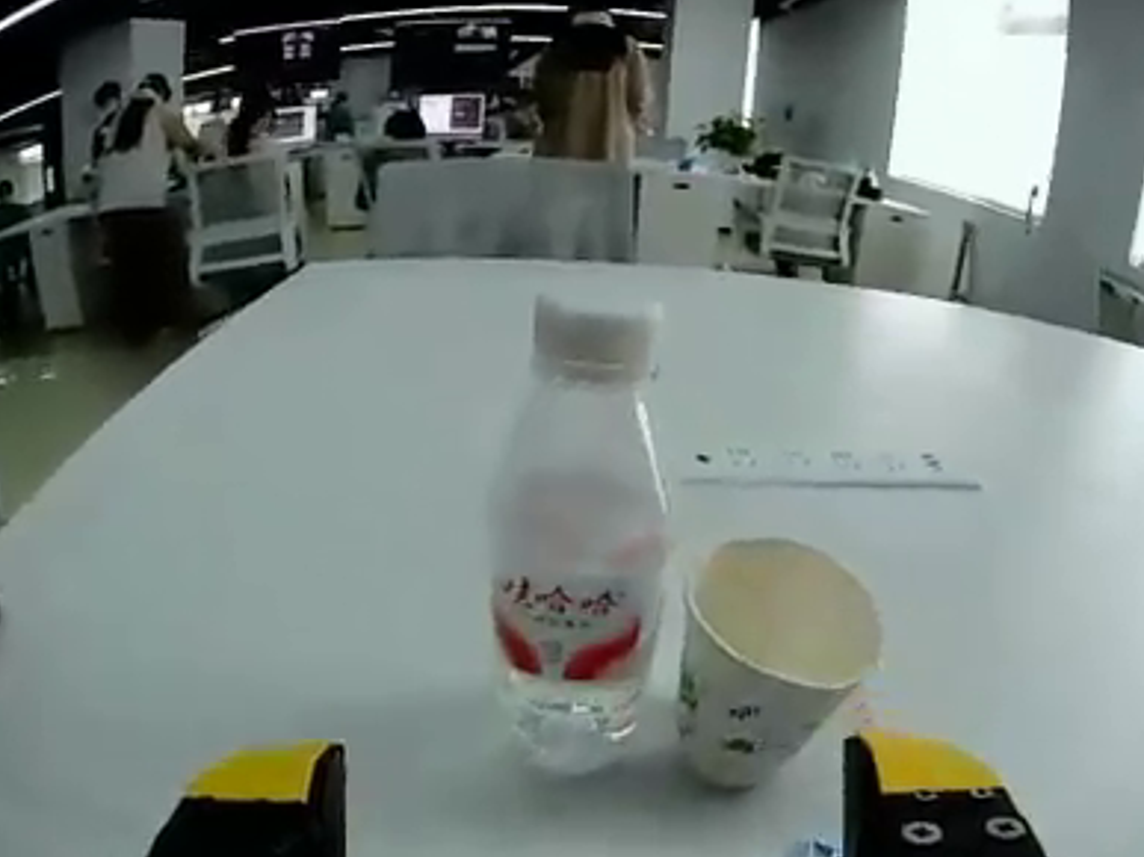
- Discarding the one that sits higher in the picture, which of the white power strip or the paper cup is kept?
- the paper cup
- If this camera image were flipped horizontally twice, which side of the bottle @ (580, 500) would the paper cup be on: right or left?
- right
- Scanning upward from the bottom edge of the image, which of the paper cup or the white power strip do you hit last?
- the white power strip
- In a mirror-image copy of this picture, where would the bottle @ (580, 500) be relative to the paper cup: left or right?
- right
